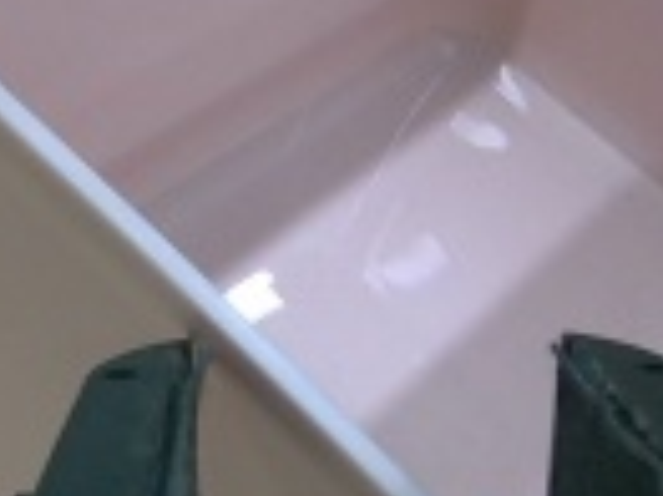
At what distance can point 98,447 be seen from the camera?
79 mm

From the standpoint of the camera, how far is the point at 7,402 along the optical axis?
0.159m

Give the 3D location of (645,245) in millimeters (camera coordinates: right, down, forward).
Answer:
(82, 0, 294)

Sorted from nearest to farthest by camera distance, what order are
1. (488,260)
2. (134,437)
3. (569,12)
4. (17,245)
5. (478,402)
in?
(134,437) → (17,245) → (478,402) → (488,260) → (569,12)

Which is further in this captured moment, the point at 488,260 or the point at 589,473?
the point at 488,260

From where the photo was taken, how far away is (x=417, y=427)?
245 mm

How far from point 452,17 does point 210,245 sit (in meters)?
0.103

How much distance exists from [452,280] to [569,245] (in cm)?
3.7

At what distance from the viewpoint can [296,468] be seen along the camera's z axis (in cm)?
9.5

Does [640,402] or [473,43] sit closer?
[640,402]

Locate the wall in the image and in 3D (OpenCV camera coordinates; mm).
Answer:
(53, 250), at (-28, 0, 108)

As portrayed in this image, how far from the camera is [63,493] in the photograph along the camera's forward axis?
2.87 inches

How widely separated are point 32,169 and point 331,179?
0.180 metres

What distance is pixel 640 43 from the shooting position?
0.293 m

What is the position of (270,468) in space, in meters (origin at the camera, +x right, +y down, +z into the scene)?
(-0.006, 0.020, 0.098)

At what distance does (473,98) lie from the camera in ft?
1.011

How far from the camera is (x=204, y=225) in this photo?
0.846ft

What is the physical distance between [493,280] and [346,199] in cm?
4.2
